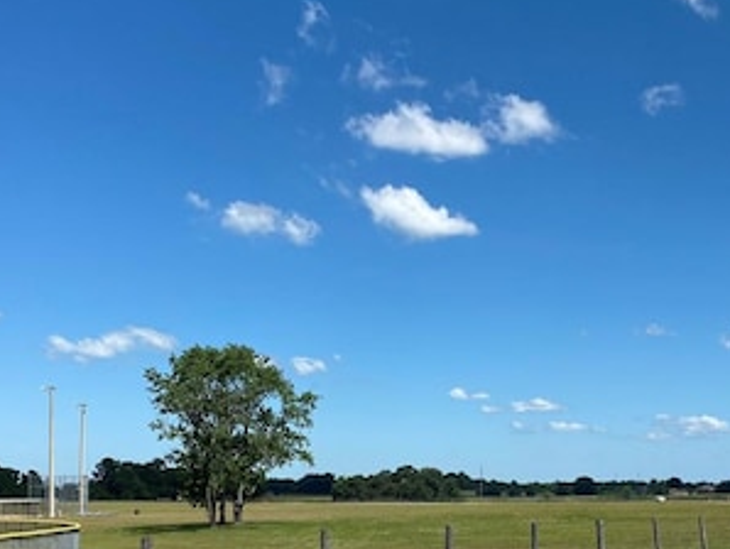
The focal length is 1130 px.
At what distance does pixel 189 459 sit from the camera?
2726 inches

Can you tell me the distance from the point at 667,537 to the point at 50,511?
1939 inches

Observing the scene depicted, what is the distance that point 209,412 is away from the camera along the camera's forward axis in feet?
228

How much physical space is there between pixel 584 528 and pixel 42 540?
28791 millimetres

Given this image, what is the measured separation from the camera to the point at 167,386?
69511 mm

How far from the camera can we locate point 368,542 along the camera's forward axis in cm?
4479

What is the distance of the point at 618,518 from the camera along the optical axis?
65818 millimetres

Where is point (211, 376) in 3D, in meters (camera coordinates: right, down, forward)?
(-9.11, 6.28, 70.03)

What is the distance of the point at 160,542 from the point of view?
51.5 m

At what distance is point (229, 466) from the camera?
2678 inches

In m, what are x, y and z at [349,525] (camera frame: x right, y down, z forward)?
(-0.86, 13.36, 59.70)

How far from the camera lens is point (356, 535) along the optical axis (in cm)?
5066

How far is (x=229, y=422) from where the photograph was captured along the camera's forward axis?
69580 mm

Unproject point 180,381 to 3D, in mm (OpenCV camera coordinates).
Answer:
(-10912, 6528, 69630)
